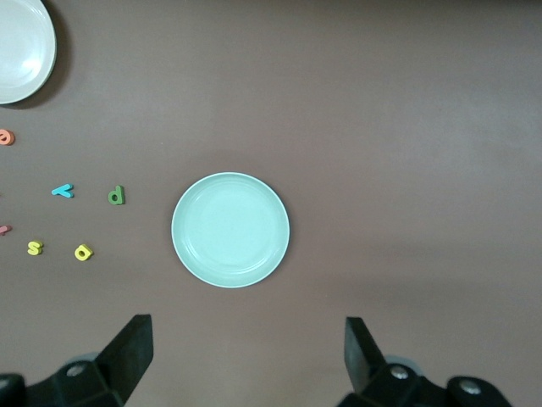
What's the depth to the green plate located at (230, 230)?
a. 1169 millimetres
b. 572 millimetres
b
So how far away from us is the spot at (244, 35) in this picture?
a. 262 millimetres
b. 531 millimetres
b
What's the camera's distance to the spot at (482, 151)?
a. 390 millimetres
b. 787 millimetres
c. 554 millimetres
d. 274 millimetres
c
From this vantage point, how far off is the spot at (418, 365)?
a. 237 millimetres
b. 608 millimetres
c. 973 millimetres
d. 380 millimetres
b
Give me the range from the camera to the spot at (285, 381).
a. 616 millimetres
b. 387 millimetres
a
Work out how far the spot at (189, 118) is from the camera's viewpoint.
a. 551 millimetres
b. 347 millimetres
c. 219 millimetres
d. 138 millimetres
a
